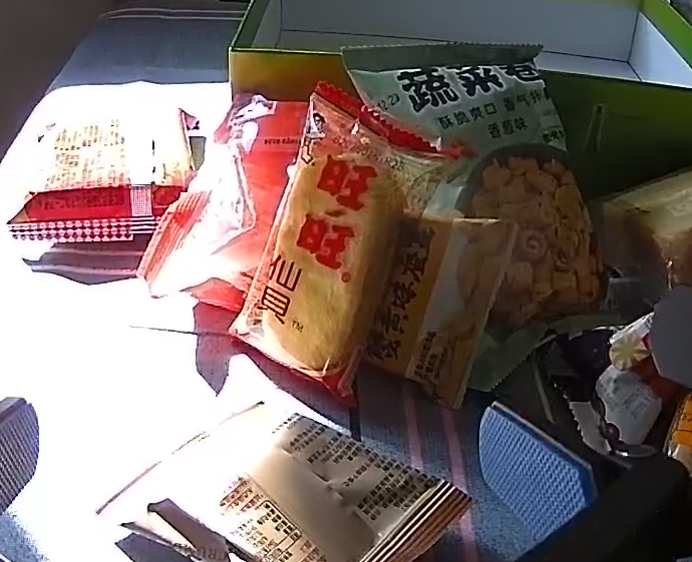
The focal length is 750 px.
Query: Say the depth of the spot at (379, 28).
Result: 52.4 cm
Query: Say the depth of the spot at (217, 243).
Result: 28.0 cm
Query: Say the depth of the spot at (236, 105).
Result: 33.6 cm
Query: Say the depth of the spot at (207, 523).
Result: 20.1 cm
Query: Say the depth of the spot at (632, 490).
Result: 9.1 cm
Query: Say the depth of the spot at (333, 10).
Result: 51.8 cm
